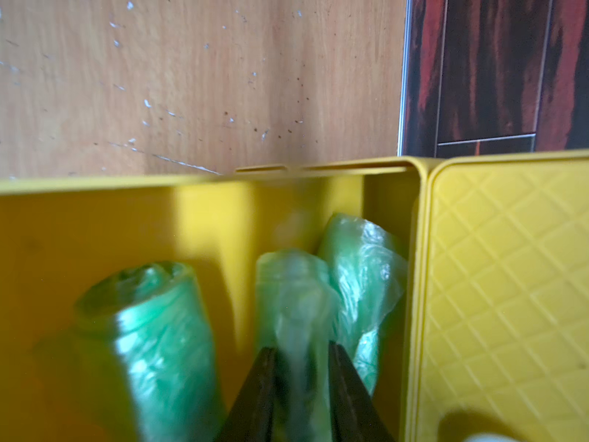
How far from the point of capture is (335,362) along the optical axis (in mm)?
82

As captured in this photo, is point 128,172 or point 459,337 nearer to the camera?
point 459,337

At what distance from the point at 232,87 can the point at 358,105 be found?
17.1 cm

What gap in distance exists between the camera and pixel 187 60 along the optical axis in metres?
0.171

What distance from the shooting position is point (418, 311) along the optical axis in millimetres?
95

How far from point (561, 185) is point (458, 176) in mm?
24

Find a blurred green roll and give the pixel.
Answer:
(294, 290)

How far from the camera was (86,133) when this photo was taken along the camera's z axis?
14.1 cm

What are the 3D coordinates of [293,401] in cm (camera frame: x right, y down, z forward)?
(0.0, 5.8, 8.6)

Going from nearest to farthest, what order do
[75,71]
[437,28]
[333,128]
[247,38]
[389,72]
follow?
1. [75,71]
2. [247,38]
3. [333,128]
4. [389,72]
5. [437,28]

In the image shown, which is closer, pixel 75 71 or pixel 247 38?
pixel 75 71

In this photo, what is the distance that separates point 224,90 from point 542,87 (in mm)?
360

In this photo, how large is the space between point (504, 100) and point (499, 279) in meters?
0.353

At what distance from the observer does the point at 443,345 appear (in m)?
0.090

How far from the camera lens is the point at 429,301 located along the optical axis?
0.092 metres

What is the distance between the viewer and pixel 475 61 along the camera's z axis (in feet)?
1.099

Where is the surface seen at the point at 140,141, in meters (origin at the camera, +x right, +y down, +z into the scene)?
(-0.099, -0.047, 0.158)

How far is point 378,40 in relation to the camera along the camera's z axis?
1.027 feet
